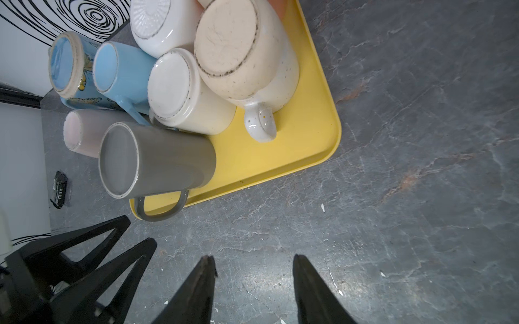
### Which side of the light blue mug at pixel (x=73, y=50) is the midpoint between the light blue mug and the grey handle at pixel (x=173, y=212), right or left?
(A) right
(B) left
A

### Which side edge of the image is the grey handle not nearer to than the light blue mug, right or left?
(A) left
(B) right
A

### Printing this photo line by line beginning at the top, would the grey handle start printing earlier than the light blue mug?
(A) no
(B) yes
A

